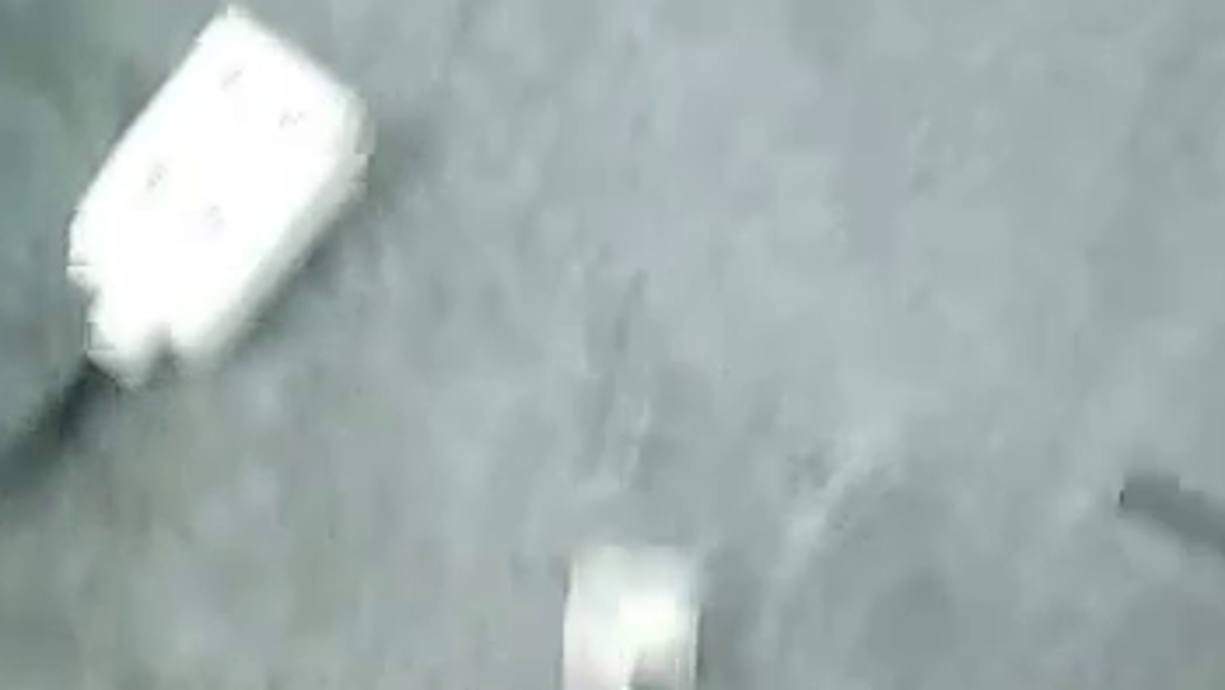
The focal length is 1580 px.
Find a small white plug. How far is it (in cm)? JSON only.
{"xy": [239, 162], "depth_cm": 28.2}
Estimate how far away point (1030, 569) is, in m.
0.326
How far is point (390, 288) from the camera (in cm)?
30.7
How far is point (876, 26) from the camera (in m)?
0.339
